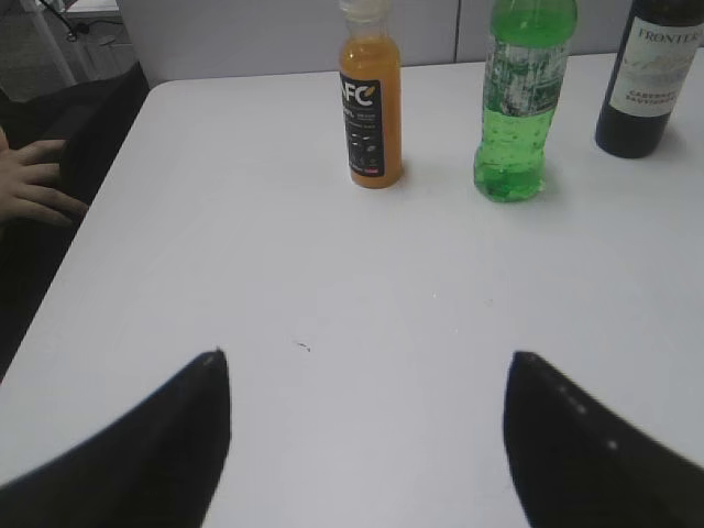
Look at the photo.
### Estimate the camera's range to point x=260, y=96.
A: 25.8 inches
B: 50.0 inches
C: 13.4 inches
A

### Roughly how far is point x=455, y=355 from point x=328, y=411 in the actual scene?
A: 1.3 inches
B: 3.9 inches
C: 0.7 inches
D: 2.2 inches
B

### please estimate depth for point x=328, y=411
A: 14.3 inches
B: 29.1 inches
A

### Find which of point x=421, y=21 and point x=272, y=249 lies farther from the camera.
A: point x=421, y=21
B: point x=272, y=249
A

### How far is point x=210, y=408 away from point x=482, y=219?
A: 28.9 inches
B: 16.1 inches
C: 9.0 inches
B

